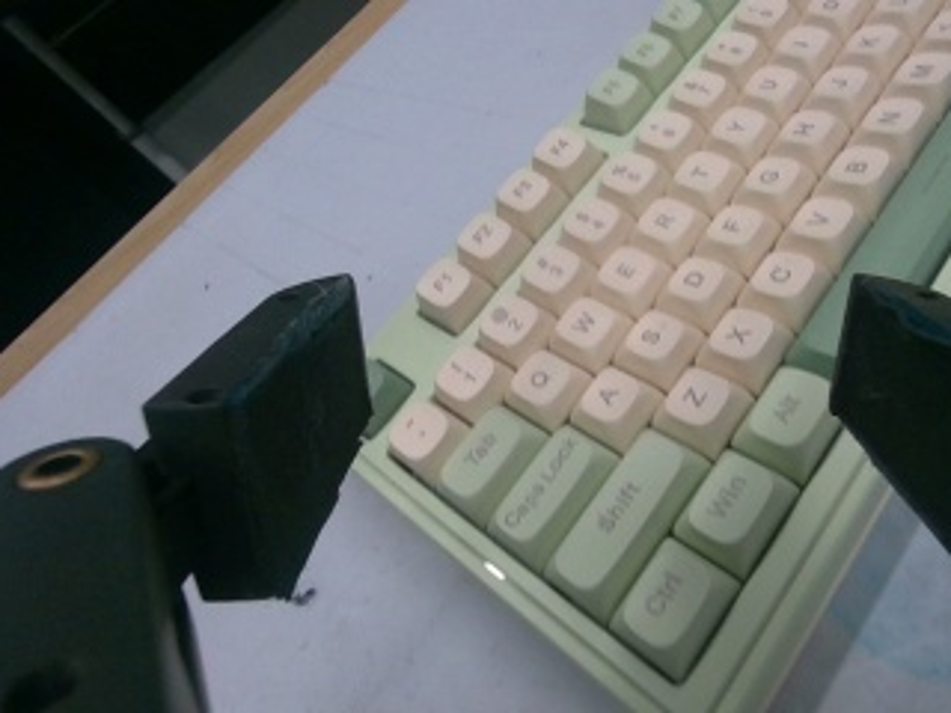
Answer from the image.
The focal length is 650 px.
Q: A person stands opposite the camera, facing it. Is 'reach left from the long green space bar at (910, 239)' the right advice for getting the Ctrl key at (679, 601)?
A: no
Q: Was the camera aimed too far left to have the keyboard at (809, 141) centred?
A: yes
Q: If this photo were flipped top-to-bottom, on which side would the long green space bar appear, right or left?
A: right
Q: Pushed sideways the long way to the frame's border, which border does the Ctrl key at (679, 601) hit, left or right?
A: left
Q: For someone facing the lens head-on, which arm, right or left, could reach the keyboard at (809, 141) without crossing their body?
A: left
